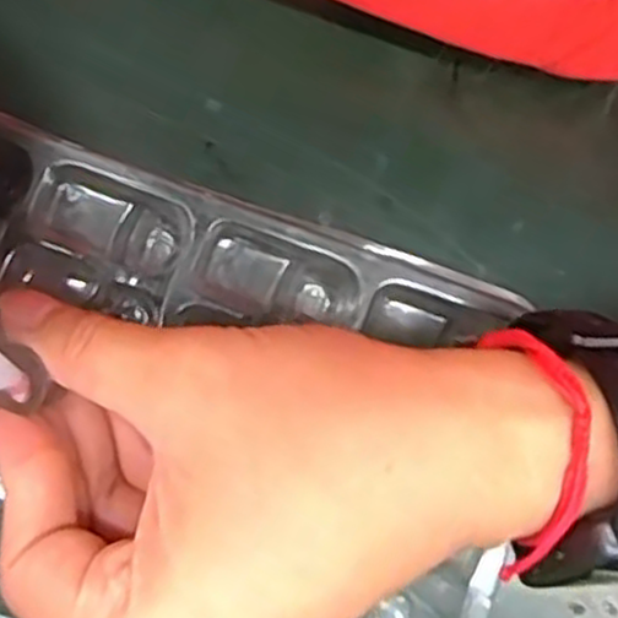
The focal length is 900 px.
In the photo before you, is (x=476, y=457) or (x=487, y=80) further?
(x=487, y=80)

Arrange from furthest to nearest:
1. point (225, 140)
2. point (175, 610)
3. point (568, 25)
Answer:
point (225, 140) → point (568, 25) → point (175, 610)

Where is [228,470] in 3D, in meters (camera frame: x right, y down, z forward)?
(-0.016, 0.030, 0.183)

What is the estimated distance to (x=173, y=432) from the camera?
0.190 m

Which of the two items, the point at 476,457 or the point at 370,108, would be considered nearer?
the point at 476,457

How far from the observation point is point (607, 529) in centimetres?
19.3

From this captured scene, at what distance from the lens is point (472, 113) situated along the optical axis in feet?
0.941

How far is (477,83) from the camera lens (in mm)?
287

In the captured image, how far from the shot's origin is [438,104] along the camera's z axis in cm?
28.6

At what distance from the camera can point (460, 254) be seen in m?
0.283

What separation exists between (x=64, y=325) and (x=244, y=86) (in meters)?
0.109

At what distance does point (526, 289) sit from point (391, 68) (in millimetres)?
80

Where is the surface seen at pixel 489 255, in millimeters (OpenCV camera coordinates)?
(54, -17, 284)

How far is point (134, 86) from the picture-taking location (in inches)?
11.10

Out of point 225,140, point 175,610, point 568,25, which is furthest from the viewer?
point 225,140

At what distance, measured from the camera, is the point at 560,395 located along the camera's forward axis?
0.194 m

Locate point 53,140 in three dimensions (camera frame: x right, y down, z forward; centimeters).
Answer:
(-7.3, -4.8, 24.8)

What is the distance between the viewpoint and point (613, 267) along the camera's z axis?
28.9 centimetres

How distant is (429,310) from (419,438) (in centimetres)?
8.7

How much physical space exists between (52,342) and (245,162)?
96 mm

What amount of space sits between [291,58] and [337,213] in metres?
0.052

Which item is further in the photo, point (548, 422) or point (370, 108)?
point (370, 108)

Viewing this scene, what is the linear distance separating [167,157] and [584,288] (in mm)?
133
